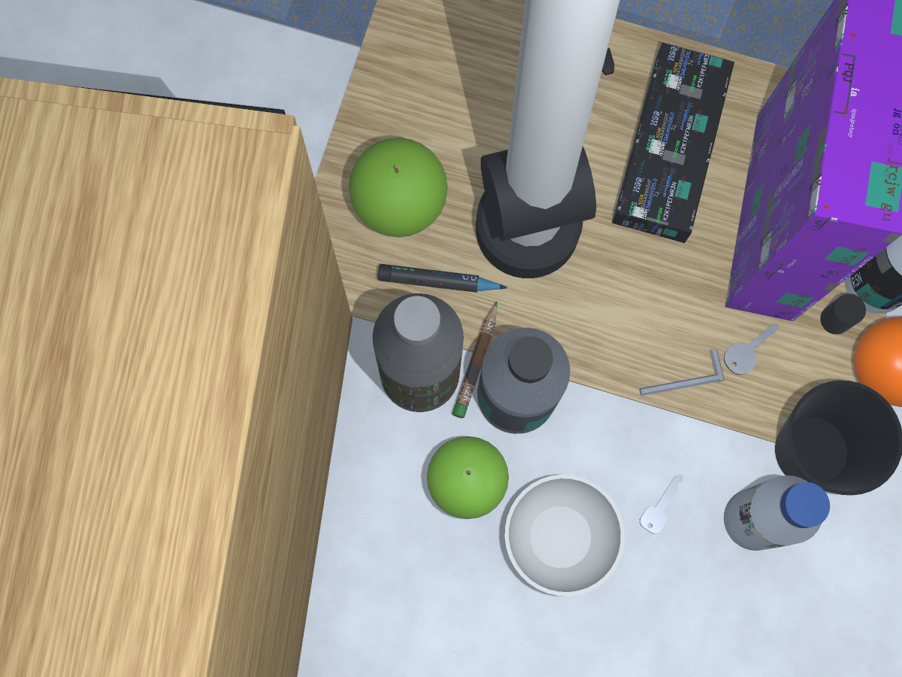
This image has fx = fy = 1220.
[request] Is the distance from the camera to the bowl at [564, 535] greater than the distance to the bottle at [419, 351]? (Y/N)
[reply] Y
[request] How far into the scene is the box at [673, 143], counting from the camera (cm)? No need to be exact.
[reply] 99 cm
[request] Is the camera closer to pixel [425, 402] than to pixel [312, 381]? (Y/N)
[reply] N
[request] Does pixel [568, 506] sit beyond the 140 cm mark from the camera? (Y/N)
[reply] N
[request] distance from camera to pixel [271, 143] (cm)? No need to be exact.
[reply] 59 cm
